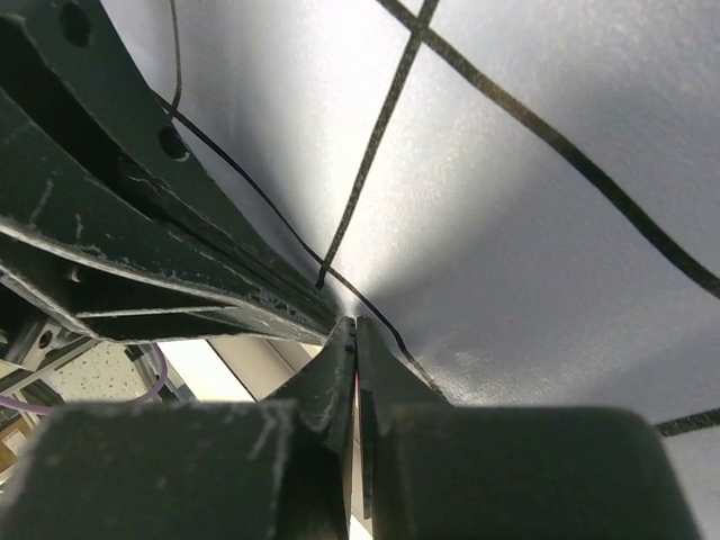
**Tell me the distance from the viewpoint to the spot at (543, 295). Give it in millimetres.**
92 mm

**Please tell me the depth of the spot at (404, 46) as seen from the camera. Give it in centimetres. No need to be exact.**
8 cm

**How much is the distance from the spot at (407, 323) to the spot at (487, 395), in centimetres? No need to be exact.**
3 cm

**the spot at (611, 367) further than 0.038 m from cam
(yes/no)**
yes

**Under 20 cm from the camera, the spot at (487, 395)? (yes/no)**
yes

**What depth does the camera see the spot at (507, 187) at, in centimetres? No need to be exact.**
8 cm

